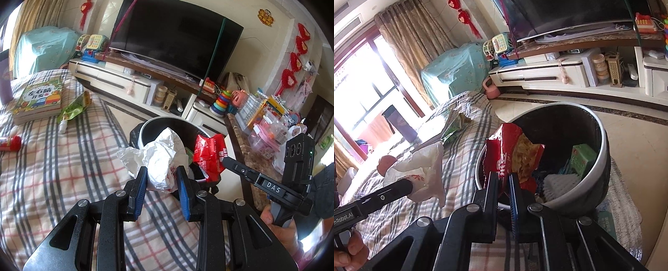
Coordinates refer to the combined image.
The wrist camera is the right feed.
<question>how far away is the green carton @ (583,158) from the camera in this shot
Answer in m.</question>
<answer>0.23m</answer>
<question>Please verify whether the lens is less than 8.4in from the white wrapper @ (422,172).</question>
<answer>yes</answer>
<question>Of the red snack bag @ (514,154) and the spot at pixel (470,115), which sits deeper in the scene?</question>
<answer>the spot at pixel (470,115)</answer>
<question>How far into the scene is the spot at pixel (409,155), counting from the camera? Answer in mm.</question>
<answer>527mm</answer>
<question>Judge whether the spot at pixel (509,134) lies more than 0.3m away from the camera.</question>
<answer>no</answer>
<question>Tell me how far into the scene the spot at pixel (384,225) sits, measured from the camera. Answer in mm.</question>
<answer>284mm</answer>
